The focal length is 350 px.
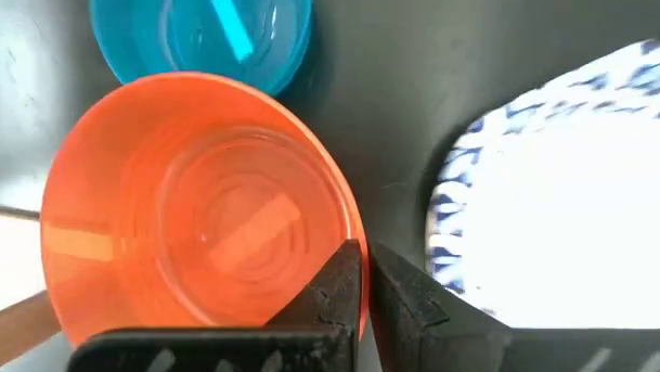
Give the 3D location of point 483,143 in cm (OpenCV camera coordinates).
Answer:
(8.0, -2.2, 18.1)

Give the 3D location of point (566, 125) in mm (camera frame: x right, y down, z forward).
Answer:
(134, -34, 198)

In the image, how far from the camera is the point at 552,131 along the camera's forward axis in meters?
0.201

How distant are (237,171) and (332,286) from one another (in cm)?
10.1

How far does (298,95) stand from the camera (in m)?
0.243

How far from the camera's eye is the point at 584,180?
0.215m

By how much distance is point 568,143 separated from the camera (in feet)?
0.679

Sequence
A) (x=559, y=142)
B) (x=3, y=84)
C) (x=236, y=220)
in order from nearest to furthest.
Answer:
(x=236, y=220), (x=559, y=142), (x=3, y=84)

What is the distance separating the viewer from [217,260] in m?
0.167

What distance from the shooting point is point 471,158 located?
17.3 cm

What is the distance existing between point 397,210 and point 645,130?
0.146m

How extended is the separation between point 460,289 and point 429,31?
0.158m

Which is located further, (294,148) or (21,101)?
(21,101)

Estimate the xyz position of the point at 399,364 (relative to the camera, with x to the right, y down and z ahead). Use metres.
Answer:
(0.014, 0.036, 0.070)

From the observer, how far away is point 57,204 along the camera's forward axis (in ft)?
0.435

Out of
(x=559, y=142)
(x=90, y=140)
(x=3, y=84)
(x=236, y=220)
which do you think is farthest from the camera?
(x=3, y=84)

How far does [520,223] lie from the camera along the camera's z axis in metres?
0.223

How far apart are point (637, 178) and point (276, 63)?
23.4cm

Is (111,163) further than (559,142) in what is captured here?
No

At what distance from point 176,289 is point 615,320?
0.841ft

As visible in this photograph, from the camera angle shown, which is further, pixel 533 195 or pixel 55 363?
pixel 55 363

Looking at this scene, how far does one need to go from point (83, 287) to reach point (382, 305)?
0.409ft

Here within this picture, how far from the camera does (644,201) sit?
20.9 centimetres
